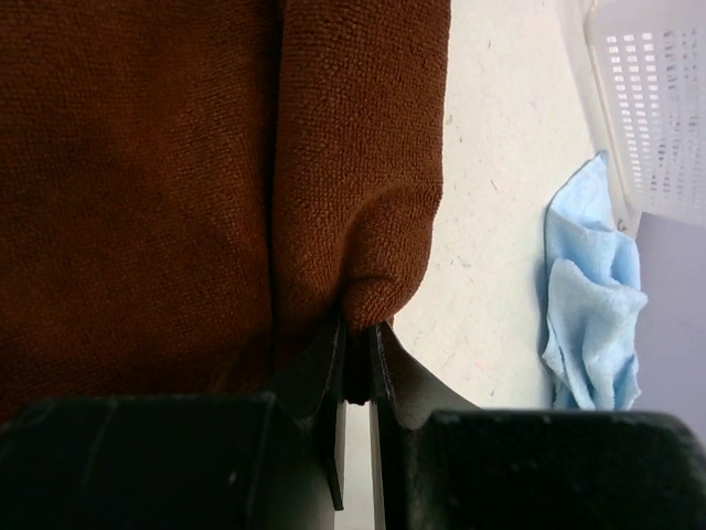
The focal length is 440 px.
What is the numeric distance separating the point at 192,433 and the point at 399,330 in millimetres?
187

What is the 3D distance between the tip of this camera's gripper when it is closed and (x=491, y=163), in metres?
0.170

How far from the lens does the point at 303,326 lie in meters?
0.137

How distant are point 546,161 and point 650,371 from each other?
0.396 m

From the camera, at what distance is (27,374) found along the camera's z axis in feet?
0.317

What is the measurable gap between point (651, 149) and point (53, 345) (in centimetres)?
51.9

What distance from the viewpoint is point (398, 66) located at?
4.69 inches

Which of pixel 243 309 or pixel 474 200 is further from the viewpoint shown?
pixel 474 200

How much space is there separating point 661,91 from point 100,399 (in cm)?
47.2

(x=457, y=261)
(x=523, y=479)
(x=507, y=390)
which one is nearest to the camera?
(x=523, y=479)

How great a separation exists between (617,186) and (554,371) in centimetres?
27.1

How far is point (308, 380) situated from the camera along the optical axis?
0.088 metres

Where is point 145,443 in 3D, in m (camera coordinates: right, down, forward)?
(-0.016, 0.013, 0.032)

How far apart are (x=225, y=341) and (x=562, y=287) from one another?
27.9cm

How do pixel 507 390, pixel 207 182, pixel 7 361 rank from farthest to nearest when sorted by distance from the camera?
pixel 507 390 > pixel 207 182 > pixel 7 361

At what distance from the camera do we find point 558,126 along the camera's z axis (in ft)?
1.146

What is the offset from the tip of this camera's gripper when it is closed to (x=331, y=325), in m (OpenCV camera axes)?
(-0.008, -0.002, -0.021)

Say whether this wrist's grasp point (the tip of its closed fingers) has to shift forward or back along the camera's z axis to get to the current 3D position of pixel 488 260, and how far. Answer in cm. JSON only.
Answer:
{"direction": "forward", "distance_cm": 13.0}

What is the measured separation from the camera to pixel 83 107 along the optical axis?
0.097m

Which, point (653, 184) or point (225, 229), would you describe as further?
point (653, 184)

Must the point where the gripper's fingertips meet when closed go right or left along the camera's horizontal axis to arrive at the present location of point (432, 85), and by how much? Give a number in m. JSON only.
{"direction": "right", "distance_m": 0.022}

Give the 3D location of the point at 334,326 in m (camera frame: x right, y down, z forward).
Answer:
(-0.008, 0.016, 0.126)

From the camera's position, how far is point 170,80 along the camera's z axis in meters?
0.112

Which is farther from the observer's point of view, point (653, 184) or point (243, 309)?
point (653, 184)

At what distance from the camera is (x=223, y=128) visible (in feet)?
0.389

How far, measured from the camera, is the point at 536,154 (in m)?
0.322

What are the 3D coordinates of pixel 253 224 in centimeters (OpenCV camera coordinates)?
(-3.1, -1.4, 12.6)
